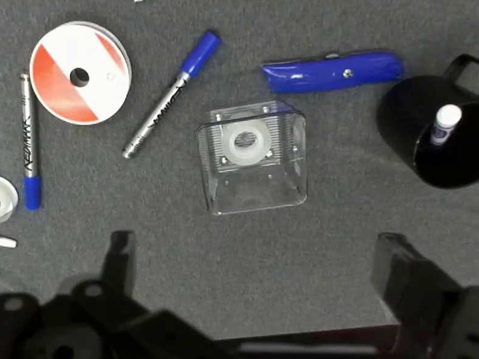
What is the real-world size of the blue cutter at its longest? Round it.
I'd say 13 cm.
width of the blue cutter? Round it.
It measures about 4 cm.
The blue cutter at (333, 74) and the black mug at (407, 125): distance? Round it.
I get 9 cm.
